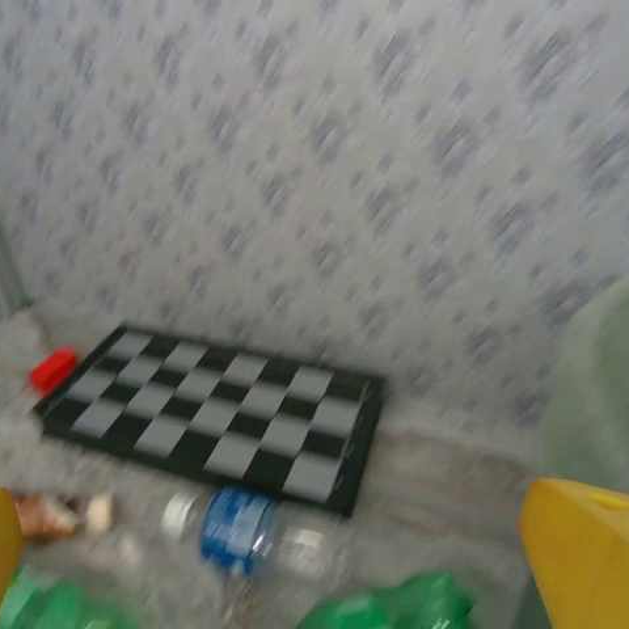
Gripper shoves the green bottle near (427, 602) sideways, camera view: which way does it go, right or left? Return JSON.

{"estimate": "right"}

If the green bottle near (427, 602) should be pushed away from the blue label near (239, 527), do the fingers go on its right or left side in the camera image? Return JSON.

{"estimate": "left"}

